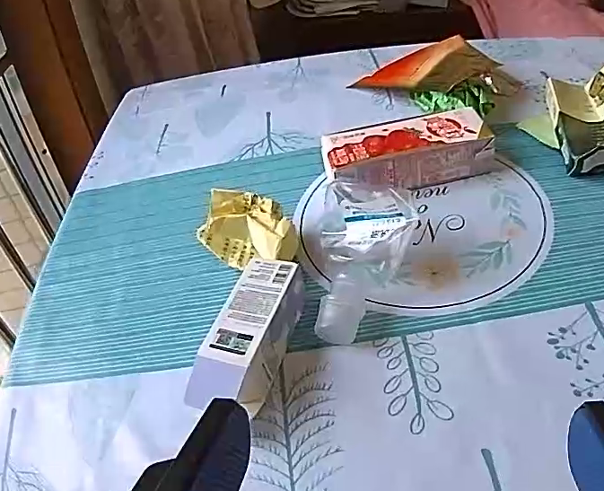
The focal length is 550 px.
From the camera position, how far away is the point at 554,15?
997mm

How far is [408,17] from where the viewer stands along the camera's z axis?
1202 mm

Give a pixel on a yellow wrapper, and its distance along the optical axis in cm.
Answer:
[248,228], 39.2 cm

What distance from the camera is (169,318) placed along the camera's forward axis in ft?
1.28

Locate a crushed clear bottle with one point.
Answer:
(358, 241)

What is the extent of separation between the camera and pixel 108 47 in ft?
3.21

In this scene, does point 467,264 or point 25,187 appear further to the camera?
point 25,187

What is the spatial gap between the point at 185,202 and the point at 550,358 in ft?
1.09

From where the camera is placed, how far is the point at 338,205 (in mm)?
446

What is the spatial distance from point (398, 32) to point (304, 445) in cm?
112.8

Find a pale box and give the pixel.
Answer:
(250, 336)

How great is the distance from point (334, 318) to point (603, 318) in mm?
176

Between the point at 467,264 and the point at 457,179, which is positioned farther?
the point at 457,179

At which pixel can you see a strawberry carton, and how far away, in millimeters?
(407, 147), 422 millimeters

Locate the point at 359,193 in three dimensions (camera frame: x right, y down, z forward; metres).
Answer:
(0.041, -0.038, 0.397)

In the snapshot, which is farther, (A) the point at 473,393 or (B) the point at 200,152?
(B) the point at 200,152

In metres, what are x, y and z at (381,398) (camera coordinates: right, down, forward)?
(0.046, 0.090, 0.313)

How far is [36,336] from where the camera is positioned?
405 millimetres

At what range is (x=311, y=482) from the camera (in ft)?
0.93

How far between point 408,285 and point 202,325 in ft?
0.48

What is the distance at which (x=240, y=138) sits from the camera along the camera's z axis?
54.9cm
